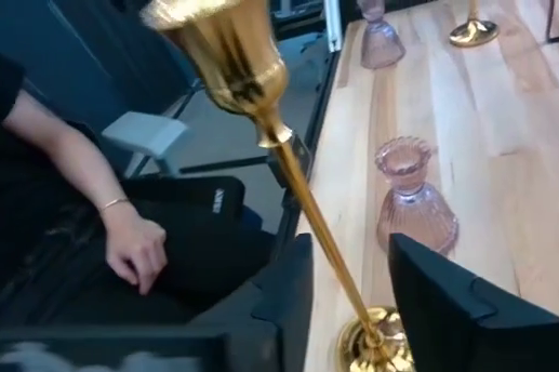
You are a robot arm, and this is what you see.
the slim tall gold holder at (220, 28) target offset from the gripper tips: 3 centimetres to the left, then 6 centimetres up, then 1 centimetre back.
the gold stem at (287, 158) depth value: 11 centimetres.
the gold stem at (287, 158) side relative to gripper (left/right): Left.
